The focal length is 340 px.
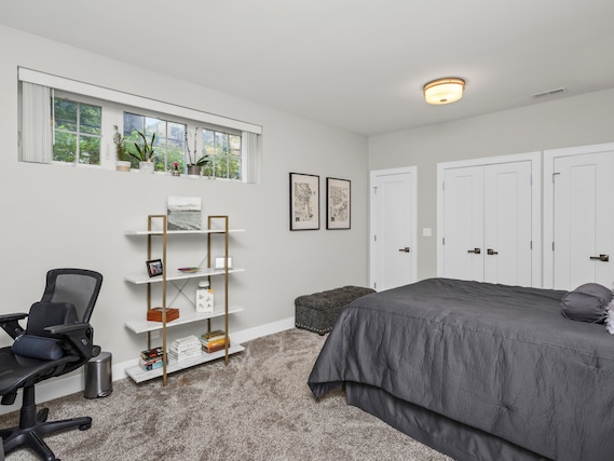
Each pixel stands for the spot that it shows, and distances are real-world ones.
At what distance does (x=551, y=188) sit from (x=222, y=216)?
141 inches

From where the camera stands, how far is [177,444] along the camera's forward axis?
204 cm

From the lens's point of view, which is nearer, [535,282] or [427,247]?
[535,282]

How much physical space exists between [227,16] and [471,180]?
11.3 ft

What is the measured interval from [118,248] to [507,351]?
290 cm

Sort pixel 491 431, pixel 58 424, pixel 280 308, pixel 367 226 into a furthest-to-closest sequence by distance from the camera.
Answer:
pixel 367 226
pixel 280 308
pixel 58 424
pixel 491 431

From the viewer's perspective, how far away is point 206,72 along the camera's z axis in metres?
3.13

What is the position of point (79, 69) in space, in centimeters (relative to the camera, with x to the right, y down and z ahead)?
(-179, -126, 270)

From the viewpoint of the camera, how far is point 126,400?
256 centimetres

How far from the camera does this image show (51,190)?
102 inches

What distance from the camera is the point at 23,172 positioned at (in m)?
2.47

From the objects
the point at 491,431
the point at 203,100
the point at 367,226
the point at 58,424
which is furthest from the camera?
the point at 367,226

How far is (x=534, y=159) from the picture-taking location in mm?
3896

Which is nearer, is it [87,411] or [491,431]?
[491,431]

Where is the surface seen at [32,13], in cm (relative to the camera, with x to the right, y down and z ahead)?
(-180, -142, 225)

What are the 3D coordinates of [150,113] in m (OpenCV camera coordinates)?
(-1.46, -1.09, 3.21)

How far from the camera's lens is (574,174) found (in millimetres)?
3661

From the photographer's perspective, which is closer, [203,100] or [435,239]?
[203,100]

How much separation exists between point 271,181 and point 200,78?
132 cm

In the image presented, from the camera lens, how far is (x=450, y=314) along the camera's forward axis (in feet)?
6.68

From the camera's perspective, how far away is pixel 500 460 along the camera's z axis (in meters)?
1.76

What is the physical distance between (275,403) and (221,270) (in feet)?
4.28

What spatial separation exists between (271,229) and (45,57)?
8.18 feet
